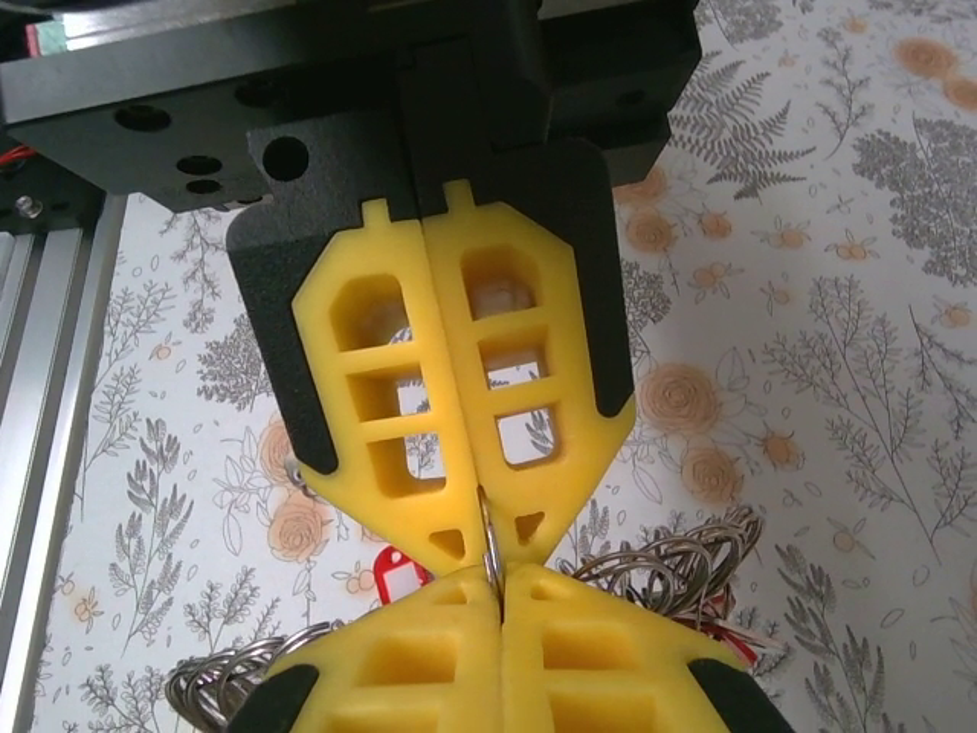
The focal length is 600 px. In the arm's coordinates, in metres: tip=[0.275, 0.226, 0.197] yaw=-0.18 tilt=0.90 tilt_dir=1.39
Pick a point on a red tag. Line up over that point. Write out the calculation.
Red tag: pixel (399, 576)
Spot straight below the gripper: (498, 637)
Offset right in the picture ≈ -0.045 m
Offset up in the picture ≈ 0.026 m
Picture right, in the arm's axes = (cos(yaw), sin(yaw)) = (cos(-0.18), sin(-0.18)) = (0.984, -0.179)
Picture up, in the arm's axes = (-sin(yaw), cos(yaw)) = (0.179, 0.984)
Move = offset right × picture right + offset up × picture up = -0.045 × (0.984, -0.179) + 0.026 × (0.179, 0.984) = (-0.040, 0.034) m
Target = tip + move = (0.275, 0.226) + (-0.040, 0.034) = (0.235, 0.260) m
Distance to move = √((-0.040)² + 0.034²) = 0.052 m
Lined up already (within 0.02 m)? 0.052 ≥ 0.02, so no
